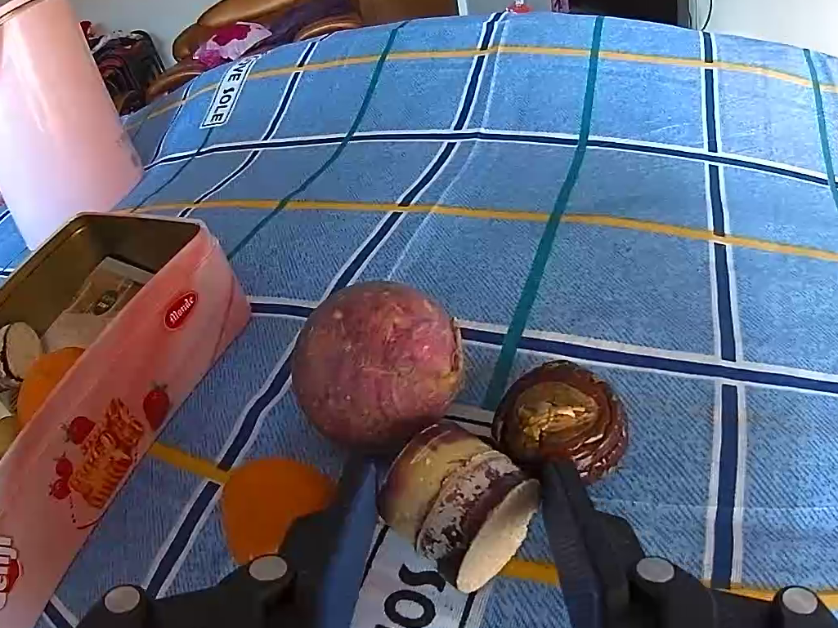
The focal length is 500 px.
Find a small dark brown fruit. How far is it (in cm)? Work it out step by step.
Position in the image: (562, 413)
Edges: (509, 389), (620, 459)
Size in the image = √((620 − 509)² + (459 − 389)²) = 131 px
Physical size ≈ 3.6 cm
Depth = focal length × physical size ÷ size in the image = 500 × 3.6 ÷ 131 = 13.7 cm
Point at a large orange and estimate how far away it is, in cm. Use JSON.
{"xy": [266, 494], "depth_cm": 11.4}
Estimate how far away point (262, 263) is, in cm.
23.3
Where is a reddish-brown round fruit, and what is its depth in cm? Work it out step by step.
Position in the image: (379, 354)
Edges: (304, 411), (449, 315)
Size in the image = √((449 − 304)² + (411 − 315)²) = 174 px
Physical size ≈ 4.8 cm
Depth = focal length × physical size ÷ size in the image = 500 × 4.8 ÷ 174 = 13.8 cm
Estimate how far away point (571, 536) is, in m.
0.090
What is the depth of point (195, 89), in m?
0.400
